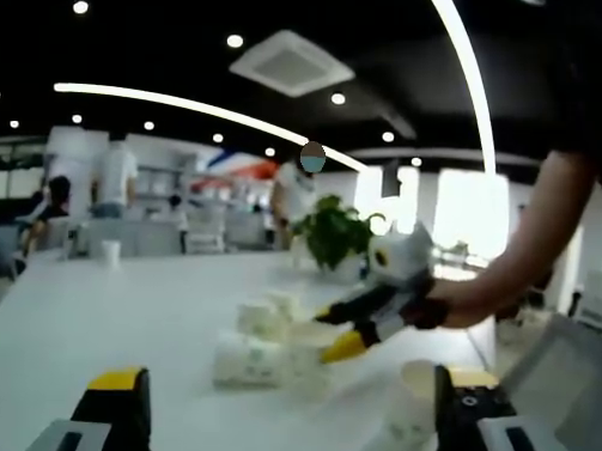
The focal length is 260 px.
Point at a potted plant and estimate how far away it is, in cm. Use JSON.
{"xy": [338, 231], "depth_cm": 83.4}
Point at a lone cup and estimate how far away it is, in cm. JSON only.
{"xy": [110, 251], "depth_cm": 74.7}
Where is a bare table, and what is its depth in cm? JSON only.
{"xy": [116, 315], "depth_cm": 42.7}
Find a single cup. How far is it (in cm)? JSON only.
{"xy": [415, 404], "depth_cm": 16.8}
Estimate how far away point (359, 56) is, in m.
1.98
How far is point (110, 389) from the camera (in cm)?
7.7
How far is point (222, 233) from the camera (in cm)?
295.0
